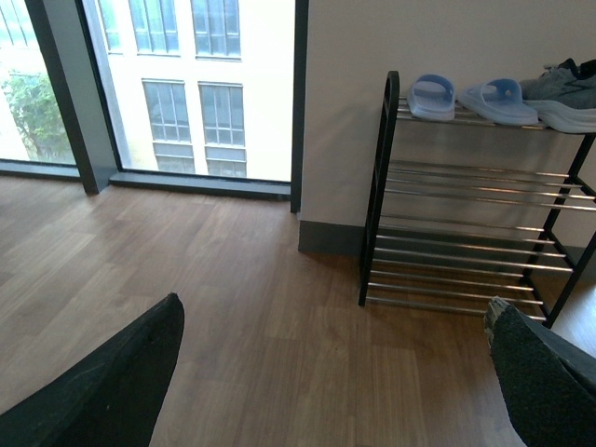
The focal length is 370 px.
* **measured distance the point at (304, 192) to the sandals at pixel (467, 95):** 0.494 m
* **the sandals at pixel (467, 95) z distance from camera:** 0.773 m
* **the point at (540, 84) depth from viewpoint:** 0.735 m
